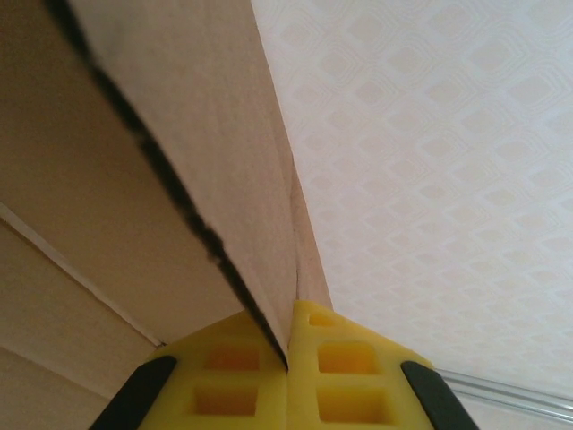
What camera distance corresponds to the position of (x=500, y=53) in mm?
295

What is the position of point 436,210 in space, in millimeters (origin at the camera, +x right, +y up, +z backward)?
(189, 4, -437)

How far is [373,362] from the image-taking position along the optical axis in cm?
6.5

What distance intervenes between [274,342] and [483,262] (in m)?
0.490

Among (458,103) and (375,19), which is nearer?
(375,19)

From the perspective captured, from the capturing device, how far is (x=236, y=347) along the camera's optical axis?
2.80 inches

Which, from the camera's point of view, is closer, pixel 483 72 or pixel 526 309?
pixel 483 72

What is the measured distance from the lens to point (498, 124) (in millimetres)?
336

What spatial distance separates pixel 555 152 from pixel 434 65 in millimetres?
146

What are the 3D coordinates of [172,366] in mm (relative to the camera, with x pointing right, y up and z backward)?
(-20, -27, -62)

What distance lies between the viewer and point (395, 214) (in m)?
0.469

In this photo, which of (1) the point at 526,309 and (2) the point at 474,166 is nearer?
(2) the point at 474,166

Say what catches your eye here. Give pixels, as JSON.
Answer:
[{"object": "raised cardboard wall", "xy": [206, 135]}]

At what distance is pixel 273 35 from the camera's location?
0.356m

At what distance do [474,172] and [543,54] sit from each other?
0.129 m

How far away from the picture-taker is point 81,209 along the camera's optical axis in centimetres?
18.2

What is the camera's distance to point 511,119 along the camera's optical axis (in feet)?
1.078

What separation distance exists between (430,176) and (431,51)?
5.65 inches
